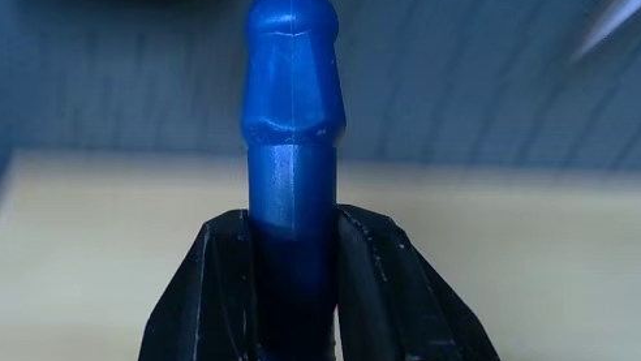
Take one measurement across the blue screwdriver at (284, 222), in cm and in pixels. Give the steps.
True size ≈ 1.5 cm
Edges: (252, 222), (335, 222)
Apparent size = 335 − 252 = 83 px
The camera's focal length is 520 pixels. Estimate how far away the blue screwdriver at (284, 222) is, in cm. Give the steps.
Depth = focal length × true size / apparent size = 520 × 1.5 / 83 = 9.4 cm
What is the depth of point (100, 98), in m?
0.296
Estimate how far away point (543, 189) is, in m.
0.293
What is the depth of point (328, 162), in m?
0.094
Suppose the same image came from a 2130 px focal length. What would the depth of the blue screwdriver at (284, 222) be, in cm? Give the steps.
Depth = focal length × true size / apparent size = 2130 × 1.5 / 83 = 38.5 cm
